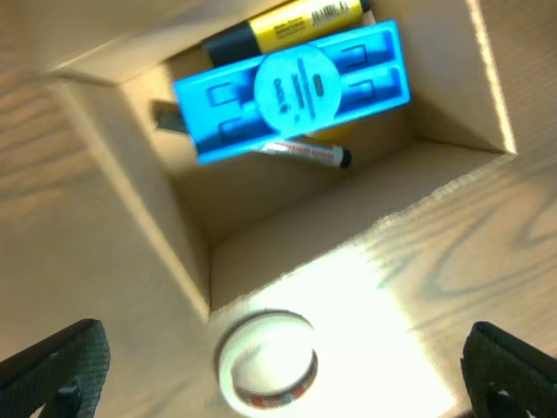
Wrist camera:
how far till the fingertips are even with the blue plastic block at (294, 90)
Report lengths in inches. 6.5
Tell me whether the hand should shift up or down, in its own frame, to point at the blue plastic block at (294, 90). up
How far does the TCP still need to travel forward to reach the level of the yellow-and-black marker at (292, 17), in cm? 20.2
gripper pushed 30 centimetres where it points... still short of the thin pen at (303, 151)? No.
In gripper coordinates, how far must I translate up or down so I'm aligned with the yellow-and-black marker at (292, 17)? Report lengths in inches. up by 2.9
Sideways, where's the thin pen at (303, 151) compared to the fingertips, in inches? right by 0.6
